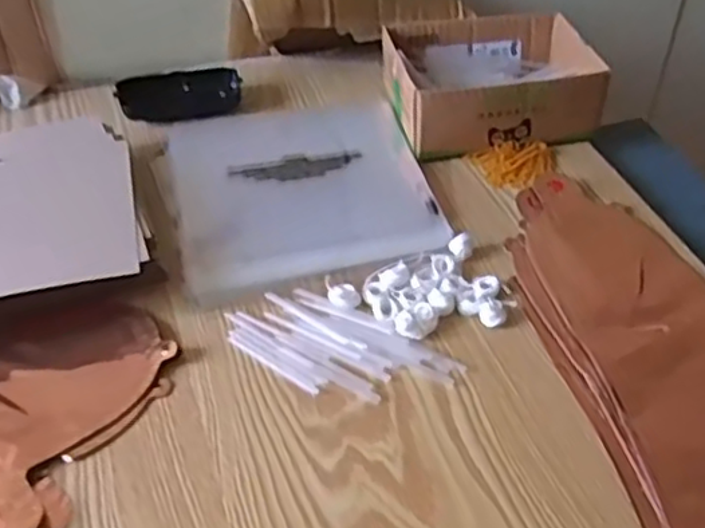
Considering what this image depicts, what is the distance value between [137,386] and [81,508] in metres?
0.086

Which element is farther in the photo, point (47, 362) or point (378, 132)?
point (378, 132)

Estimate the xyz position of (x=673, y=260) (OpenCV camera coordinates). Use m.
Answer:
(0.259, -0.003, 0.610)

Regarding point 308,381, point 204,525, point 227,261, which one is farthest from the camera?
point 227,261

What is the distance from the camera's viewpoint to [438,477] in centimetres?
48.0

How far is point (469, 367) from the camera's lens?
21.31 inches

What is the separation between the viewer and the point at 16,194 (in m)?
0.638

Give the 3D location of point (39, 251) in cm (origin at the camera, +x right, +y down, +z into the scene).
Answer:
(-22.8, -0.9, 61.3)

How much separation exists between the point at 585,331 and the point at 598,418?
74 millimetres

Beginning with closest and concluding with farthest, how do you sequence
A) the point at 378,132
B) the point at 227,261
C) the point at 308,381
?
the point at 308,381 → the point at 227,261 → the point at 378,132

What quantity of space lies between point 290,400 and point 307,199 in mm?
202

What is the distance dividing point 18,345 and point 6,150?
18.5cm

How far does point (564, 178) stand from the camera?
2.228ft

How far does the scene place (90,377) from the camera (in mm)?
540

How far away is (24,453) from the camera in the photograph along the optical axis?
1.636ft

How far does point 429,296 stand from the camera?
0.576 metres

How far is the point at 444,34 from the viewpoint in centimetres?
77.0

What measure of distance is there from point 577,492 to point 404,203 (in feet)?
0.939

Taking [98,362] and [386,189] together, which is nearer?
[98,362]

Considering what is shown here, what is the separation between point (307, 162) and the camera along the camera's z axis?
69.5cm

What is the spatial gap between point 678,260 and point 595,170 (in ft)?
0.414

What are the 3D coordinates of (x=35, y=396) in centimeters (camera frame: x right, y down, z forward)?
(-19.9, 8.4, 52.8)
